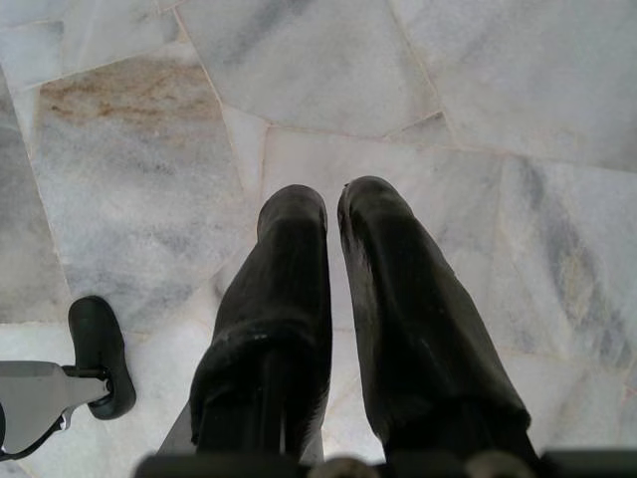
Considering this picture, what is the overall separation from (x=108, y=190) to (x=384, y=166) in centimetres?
44.5

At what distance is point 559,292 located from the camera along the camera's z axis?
65.9 centimetres

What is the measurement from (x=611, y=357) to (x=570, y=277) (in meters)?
0.148

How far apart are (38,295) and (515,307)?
77.3cm

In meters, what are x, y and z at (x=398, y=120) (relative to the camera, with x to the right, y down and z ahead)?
(0.132, -0.186, 0.655)

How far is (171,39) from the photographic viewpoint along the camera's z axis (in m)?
0.645

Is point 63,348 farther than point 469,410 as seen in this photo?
Yes

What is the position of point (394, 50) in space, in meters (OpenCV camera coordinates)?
(0.125, -0.302, 0.654)

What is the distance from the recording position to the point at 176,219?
2.117 feet

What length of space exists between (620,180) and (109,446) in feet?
3.086

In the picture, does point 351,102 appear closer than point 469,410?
No

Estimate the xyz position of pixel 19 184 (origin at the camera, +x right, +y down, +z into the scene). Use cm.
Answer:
(-47.7, -8.1, 64.1)

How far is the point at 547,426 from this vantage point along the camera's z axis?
0.662 metres

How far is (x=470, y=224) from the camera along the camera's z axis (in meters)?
0.656

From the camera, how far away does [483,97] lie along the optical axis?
657 millimetres

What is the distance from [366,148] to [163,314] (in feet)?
1.386

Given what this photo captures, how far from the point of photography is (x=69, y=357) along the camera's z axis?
64.6 centimetres

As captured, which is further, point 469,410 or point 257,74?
point 257,74

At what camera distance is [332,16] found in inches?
25.64

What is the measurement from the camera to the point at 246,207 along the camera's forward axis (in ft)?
2.125

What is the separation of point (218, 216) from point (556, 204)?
552 millimetres
